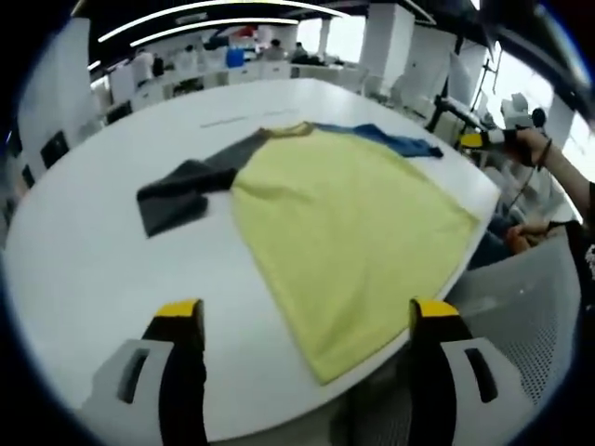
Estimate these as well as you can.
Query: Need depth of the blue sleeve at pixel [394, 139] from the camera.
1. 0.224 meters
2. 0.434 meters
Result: 2. 0.434 meters
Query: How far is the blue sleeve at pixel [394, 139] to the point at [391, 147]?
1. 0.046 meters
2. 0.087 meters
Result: 1. 0.046 meters
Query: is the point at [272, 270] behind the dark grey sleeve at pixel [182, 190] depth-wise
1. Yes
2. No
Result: 2. No
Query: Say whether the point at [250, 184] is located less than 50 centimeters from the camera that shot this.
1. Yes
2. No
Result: 1. Yes
